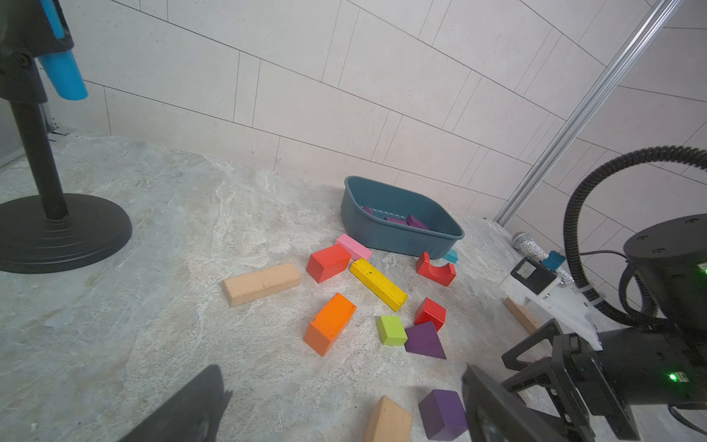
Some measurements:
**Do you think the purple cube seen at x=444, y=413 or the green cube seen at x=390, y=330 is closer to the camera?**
The purple cube.

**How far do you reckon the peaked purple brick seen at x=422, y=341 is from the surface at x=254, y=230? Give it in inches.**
11.5 in.

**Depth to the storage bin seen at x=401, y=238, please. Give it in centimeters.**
47.2 cm.

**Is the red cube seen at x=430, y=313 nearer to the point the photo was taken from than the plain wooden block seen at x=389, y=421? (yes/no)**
No.

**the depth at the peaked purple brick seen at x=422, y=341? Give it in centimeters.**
31.9 cm.

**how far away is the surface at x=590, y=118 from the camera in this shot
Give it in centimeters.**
80.4 cm.

